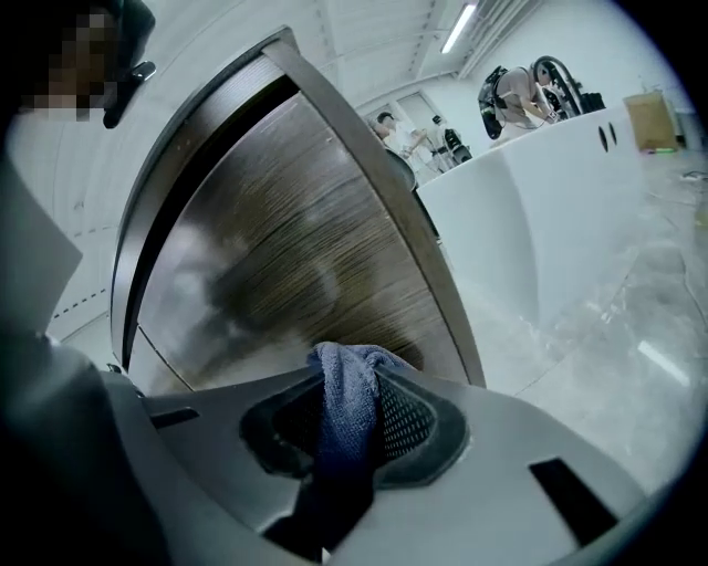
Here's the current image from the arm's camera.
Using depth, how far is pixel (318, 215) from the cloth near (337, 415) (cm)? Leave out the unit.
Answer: 12.3
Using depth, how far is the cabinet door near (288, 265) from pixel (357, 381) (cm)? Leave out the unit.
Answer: 9.0
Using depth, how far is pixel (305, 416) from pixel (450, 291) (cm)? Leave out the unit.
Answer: 12.5
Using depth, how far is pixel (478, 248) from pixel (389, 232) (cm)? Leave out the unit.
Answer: 67.0
